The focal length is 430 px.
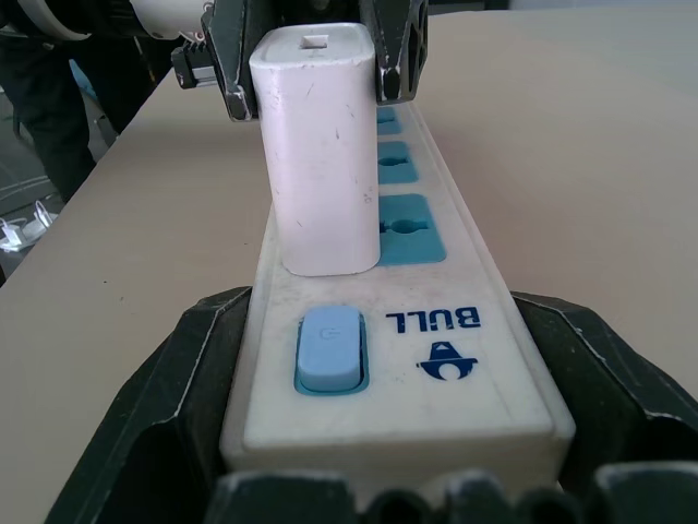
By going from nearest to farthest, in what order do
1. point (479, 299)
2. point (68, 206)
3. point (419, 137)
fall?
point (479, 299), point (419, 137), point (68, 206)

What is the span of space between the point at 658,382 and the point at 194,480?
0.221ft

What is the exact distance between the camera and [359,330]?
77 mm

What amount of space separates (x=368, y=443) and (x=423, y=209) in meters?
0.07

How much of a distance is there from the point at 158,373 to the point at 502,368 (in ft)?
0.18

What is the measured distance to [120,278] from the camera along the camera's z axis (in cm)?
16.2

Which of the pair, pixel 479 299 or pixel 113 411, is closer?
pixel 113 411

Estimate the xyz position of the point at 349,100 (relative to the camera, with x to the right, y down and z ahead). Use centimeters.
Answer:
(0.1, -2.8, 7.5)

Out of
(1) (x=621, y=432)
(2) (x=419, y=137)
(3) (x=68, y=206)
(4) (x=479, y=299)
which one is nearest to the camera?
(1) (x=621, y=432)

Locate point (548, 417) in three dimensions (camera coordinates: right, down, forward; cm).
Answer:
(3.1, 2.4, 6.5)

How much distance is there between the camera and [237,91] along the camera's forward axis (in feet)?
0.25

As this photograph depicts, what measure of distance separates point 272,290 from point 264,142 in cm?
3.1

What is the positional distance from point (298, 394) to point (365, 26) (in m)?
0.08

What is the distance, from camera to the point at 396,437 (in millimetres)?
64

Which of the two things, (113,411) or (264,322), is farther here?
(264,322)

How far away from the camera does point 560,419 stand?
6.5 centimetres

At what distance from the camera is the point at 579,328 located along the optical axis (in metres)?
0.07

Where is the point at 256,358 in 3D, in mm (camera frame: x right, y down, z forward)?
(-16, 17, 77)

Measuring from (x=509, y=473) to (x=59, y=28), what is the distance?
29.0cm

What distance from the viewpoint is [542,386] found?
6.9 cm

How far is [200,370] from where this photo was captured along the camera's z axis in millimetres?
65

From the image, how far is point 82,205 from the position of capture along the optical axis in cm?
20.9
